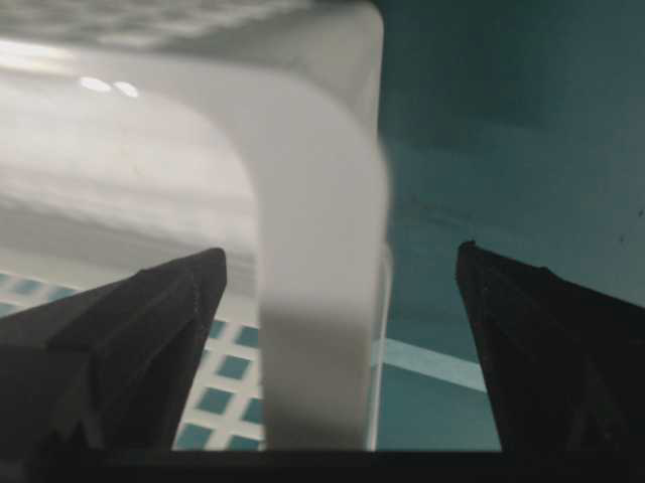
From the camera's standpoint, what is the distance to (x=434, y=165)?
0.209 meters

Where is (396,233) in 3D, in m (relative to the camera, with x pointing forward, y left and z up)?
(0.227, -0.027, 0.006)

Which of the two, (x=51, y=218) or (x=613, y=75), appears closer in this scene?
(x=613, y=75)

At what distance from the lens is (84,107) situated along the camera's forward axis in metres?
0.226

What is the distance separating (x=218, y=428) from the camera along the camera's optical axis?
0.681 feet

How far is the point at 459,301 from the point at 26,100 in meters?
0.169

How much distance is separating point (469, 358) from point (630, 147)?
0.096 meters

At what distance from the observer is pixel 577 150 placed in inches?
7.64

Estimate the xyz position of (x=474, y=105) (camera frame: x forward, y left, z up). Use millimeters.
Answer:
(196, -47, 44)

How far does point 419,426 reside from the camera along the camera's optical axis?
26.9cm

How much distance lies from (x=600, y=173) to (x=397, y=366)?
0.106 metres

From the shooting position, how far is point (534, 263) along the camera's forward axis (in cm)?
21.7

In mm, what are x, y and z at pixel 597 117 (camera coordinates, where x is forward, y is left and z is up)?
(188, -80, 38)

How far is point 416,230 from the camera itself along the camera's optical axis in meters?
0.223

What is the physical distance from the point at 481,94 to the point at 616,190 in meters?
0.050

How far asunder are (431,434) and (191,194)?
0.450ft

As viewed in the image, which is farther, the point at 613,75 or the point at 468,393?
the point at 468,393

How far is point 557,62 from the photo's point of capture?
183 mm

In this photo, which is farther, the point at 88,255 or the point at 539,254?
the point at 88,255

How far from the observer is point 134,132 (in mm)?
227
